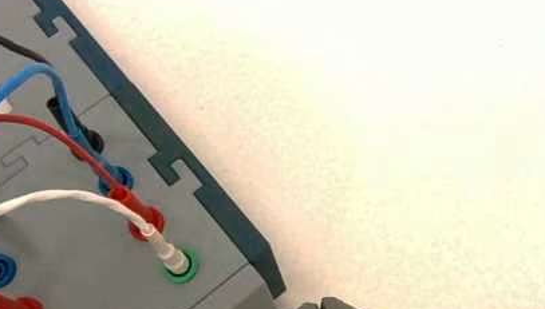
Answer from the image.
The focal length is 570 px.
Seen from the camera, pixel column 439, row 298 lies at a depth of 24.4 cm.
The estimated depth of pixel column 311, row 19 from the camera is 32.6 cm.
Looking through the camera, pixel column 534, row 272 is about 24.5 cm away.
